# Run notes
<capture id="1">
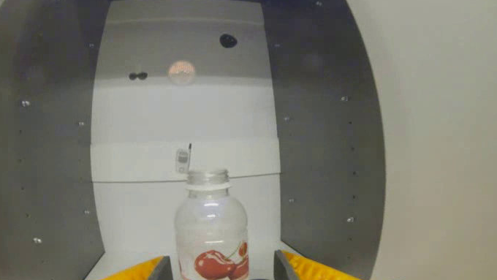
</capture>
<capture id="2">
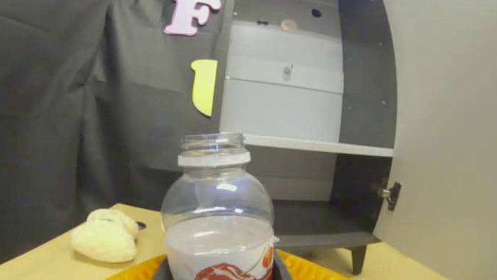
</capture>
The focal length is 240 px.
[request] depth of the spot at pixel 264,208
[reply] 110 mm
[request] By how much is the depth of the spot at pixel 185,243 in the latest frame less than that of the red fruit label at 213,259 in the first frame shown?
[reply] 81 mm
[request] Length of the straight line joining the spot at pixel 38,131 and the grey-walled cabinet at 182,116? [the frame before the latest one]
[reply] 277 mm
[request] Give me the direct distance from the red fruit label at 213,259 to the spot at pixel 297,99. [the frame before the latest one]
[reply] 325 mm
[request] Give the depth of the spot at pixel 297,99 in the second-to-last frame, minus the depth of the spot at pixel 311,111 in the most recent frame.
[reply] -78 mm
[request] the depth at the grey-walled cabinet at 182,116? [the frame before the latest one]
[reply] 442 mm
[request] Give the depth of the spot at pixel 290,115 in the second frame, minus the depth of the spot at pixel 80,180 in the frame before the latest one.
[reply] 166 mm
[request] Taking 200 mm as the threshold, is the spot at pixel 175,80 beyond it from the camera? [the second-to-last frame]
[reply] Yes
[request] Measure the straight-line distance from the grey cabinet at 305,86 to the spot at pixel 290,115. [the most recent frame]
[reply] 78 mm
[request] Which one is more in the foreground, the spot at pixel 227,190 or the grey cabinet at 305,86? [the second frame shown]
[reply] The spot at pixel 227,190
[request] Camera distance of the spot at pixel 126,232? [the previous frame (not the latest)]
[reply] 390 mm
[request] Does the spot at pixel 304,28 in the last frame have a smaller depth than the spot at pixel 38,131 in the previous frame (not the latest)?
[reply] No
